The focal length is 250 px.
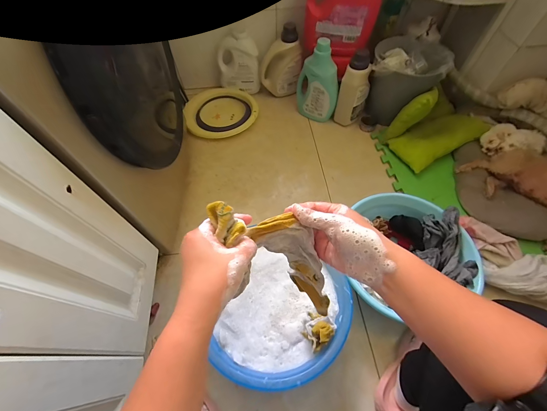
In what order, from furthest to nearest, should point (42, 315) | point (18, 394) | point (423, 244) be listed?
1. point (423, 244)
2. point (42, 315)
3. point (18, 394)

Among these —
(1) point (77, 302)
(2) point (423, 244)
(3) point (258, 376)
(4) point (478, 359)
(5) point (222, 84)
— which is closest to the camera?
(4) point (478, 359)

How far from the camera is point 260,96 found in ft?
3.75

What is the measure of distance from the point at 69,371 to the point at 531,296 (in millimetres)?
1051

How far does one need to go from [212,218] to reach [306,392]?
547mm

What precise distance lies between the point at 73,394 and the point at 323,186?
79.5cm

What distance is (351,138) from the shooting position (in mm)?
1024

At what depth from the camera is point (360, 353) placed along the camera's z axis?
63.7cm

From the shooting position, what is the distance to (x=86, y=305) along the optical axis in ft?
1.30

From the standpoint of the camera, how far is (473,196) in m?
0.85

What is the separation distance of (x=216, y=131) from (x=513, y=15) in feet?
3.61

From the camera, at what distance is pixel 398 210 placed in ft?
2.46

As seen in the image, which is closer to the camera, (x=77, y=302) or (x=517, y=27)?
(x=77, y=302)

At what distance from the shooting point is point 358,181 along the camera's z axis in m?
0.92

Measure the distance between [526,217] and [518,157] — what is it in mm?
207

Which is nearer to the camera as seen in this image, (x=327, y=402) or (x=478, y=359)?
(x=478, y=359)

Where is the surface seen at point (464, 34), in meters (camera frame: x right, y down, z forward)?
(0.741, -0.663, 0.975)

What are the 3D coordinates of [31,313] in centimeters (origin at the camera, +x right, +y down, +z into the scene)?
(-29.2, 13.1, 30.3)

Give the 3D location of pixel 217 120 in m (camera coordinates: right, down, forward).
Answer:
(-0.240, -0.364, 1.073)

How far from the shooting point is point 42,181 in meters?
0.34

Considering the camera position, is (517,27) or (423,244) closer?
(423,244)

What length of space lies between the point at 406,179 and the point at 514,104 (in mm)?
471

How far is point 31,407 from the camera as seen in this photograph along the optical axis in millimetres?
289
